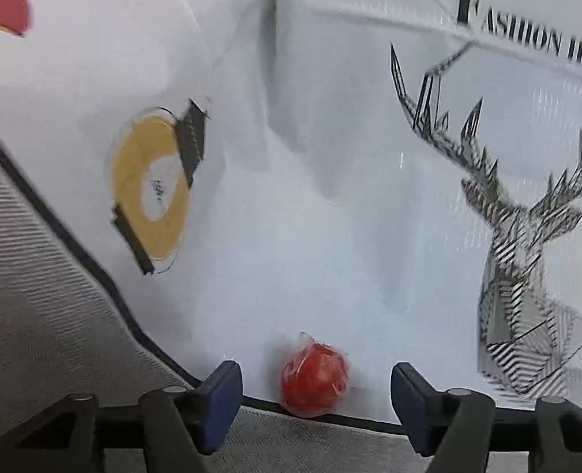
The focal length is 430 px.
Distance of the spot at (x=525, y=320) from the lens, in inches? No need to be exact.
8
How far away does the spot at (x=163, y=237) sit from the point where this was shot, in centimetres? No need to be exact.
16
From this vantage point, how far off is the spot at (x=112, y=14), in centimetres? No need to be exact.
15
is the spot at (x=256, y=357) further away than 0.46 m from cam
nope
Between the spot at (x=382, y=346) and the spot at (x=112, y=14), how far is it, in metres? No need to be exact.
0.20
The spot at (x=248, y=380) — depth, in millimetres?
186
